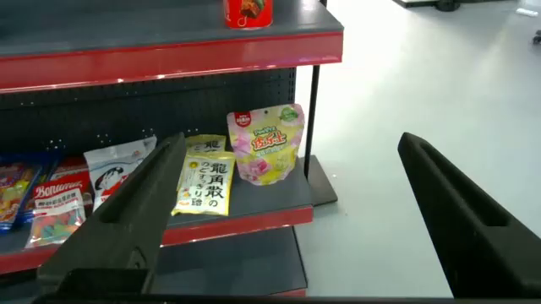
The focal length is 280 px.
[INFO] depth order the spot at x=527, y=198 vs the spot at x=469, y=70 - farther: the spot at x=469, y=70
[INFO] dist the spot at x=527, y=198 to the spot at x=487, y=103: 78 cm
[INFO] depth of the spot at x=487, y=103: 192 cm
[INFO] the spot at x=101, y=168 range from camera: 70 cm
[INFO] measured distance the spot at x=364, y=83 to the spot at x=101, y=168: 178 cm
